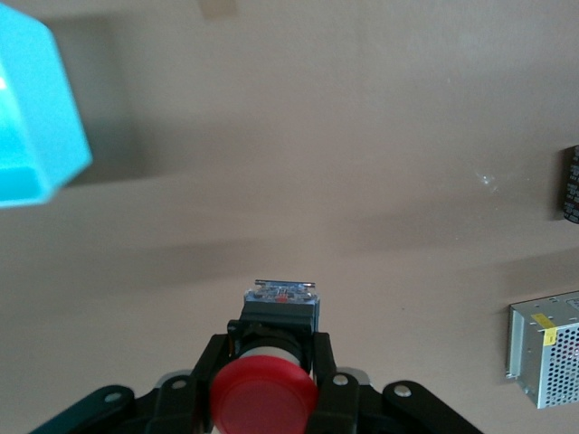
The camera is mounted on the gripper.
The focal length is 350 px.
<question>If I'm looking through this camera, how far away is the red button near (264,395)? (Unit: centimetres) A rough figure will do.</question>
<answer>11</answer>
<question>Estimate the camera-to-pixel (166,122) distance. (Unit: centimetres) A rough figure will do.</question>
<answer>25</answer>
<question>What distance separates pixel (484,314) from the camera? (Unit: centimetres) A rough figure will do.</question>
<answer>34</answer>
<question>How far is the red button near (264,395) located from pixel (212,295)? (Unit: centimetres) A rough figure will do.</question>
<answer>21</answer>
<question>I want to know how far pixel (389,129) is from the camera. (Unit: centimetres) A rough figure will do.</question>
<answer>27</answer>
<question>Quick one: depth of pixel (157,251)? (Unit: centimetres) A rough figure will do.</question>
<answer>29</answer>
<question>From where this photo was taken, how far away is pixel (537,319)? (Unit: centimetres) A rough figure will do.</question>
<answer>32</answer>
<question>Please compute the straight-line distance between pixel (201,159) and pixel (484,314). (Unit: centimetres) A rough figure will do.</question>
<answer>30</answer>
